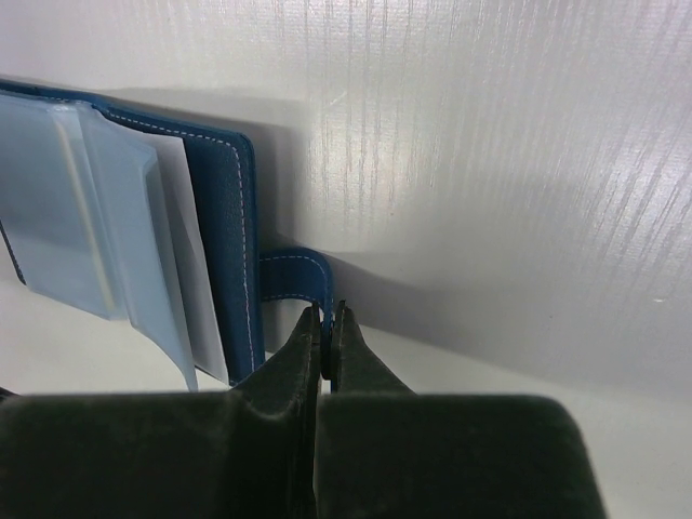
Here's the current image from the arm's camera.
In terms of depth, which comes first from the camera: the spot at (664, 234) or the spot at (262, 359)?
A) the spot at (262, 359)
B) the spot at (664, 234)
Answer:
B
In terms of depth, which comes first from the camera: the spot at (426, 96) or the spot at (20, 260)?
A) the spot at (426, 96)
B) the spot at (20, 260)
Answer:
A
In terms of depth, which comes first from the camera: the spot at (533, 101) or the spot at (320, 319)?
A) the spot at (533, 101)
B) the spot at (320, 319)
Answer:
A
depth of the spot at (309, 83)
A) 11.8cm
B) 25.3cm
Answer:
A
